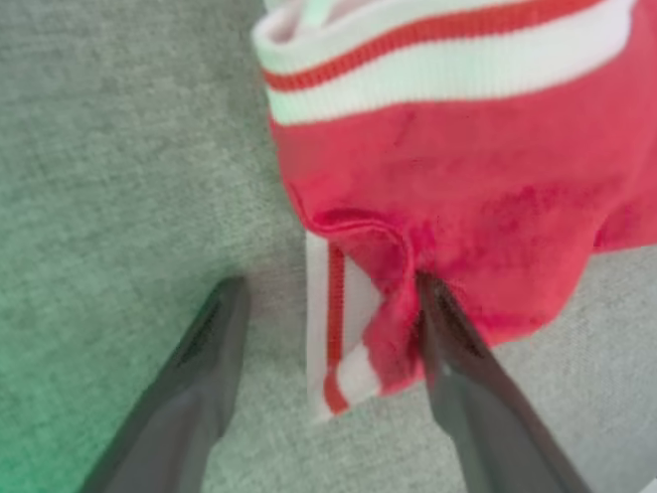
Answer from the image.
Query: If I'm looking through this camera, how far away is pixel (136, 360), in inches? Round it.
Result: 4
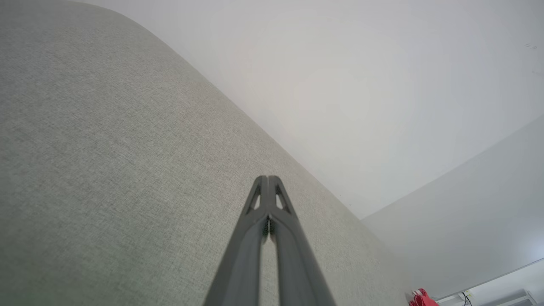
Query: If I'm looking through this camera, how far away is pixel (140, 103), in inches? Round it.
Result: 10
